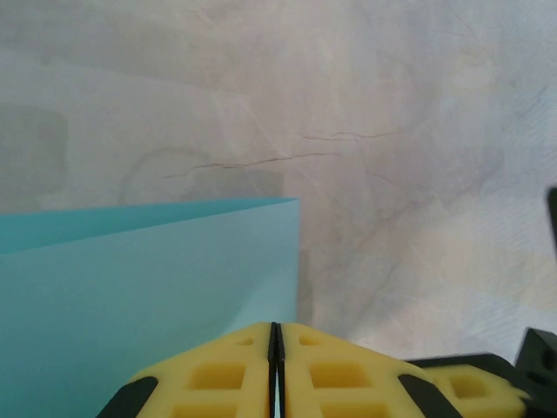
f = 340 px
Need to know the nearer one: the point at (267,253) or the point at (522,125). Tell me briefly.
I'd say the point at (267,253).
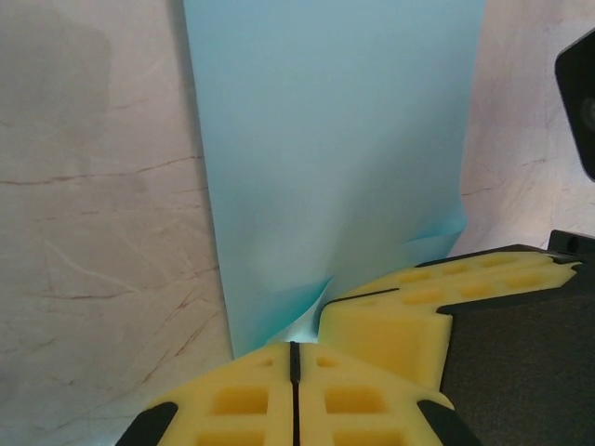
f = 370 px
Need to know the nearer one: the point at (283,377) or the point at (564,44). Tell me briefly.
I'd say the point at (283,377).
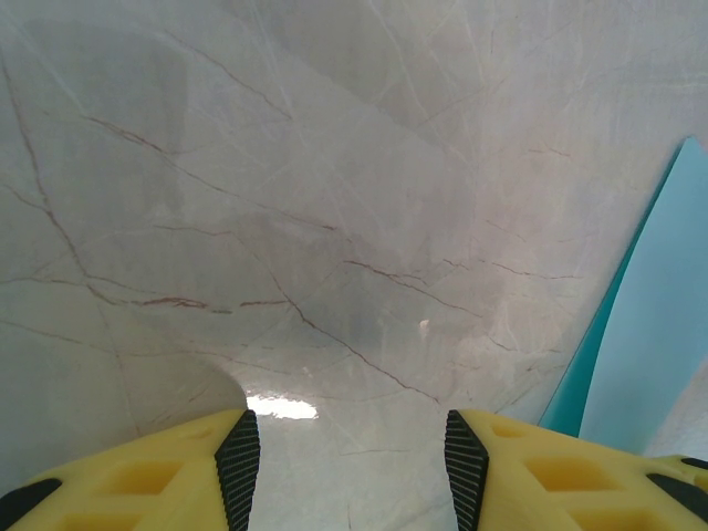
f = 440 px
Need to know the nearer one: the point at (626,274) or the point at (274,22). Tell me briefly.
I'd say the point at (274,22).
